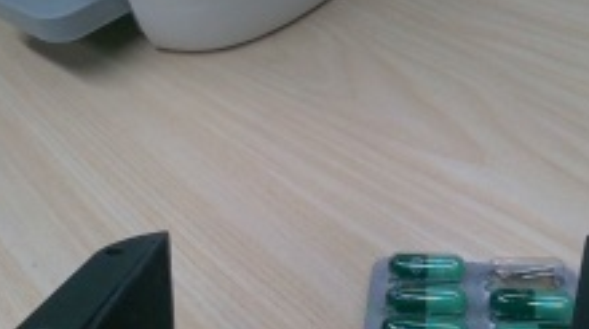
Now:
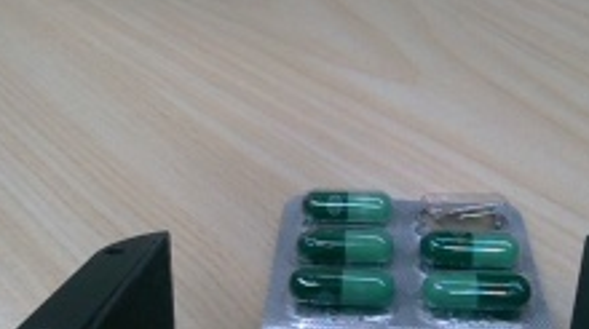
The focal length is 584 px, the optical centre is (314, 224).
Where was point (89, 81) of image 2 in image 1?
[209, 161]
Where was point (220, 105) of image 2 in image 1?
[317, 181]
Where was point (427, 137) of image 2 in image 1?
[493, 209]
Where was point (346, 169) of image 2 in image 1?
[425, 236]
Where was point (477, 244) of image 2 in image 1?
[539, 299]
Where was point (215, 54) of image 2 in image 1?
[311, 139]
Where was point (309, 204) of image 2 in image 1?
[394, 265]
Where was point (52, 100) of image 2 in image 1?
[179, 176]
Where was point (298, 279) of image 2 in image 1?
[389, 325]
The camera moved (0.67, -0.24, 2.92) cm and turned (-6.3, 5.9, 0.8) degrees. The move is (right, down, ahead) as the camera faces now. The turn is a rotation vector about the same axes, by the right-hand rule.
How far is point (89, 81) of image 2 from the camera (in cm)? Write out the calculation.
Match in image 1: (209, 161)
Lens distortion: small
Without the rotation = (209, 161) rotated by (6.3, -5.9, -0.8) degrees = (142, 95)
Shift in x = 142 − 89 = 53 px
Pixels from centre = 142 − 314 = -172 px
Depth = (focal length × move right − pixels from centre × move ahead) / shift = (584 × 0.67 − (-172) × 2.92) / 53 = (391.28 − (-502.24)) / 53 = 893.52 / 53 = 16.9 cm
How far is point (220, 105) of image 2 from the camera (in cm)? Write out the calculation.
Match in image 1: (317, 181)
Lens distortion: small
Without the rotation = (317, 181) rotated by (6.3, -5.9, -0.8) degrees = (255, 116)
Shift in x = 255 − 220 = 35 px
Pixels from centre = 255 − 314 = -59 px
Depth = (focal length × move right − pixels from centre × move ahead) / shift = (584 × 0.67 − (-59) × 2.92) / 35 = (391.28 − (-172.28)) / 35 = 563.56 / 35 = 16.1 cm
